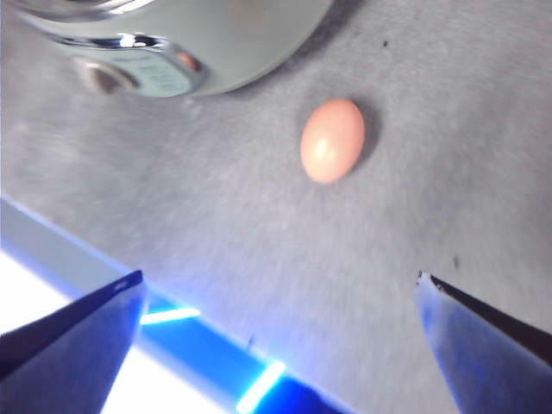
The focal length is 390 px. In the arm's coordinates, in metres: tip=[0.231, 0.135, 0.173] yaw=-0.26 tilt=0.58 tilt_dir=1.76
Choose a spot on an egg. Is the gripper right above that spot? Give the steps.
Egg: at (332, 140)
Going straight down, the gripper lands at: (340, 271)
Error right in the image ≈ 0.000 m
Error up in the image ≈ 0.089 m
Image right, in the arm's axes = (cos(yaw), sin(yaw)) = (cos(-0.26), sin(-0.26)) = (0.966, -0.257)
Image up, in the arm's axes = (-sin(yaw), cos(yaw)) = (0.257, 0.966)
Move = error right * image right + error up * image up = 0.000 * (0.966, -0.257) + 0.089 * (0.257, 0.966) = (0.023, 0.086) m
New position = tip + move = (0.231, 0.135) + (0.023, 0.086) = (0.254, 0.221) m
Length of the move = sqrt(0.023^2 + 0.086^2) = 0.089 m
Lined up (within 0.02 m)? 0.089 >= 0.02, so no
